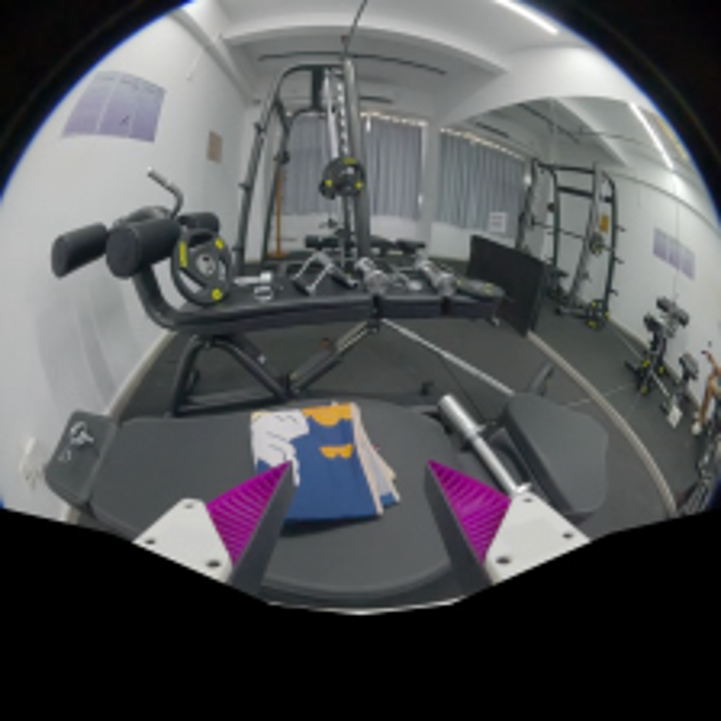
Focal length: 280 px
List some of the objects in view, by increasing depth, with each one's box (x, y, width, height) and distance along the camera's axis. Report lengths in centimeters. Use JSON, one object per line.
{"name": "black weight bench", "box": [45, 396, 560, 212], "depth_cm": 33.5}
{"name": "folded blue towel", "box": [251, 402, 148, 119], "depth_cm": 38.4}
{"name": "black weight bench", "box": [52, 209, 444, 206], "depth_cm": 48.9}
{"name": "black weight plate", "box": [171, 229, 61, 77], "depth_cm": 75.0}
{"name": "black foam roller pad", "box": [177, 212, 42, 20], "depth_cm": 78.2}
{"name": "wall poster", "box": [489, 212, 20, 23], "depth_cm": 244.1}
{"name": "gray curtain", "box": [283, 116, 139, 103], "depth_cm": 369.5}
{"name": "gray curtain", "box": [438, 132, 87, 106], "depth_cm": 411.0}

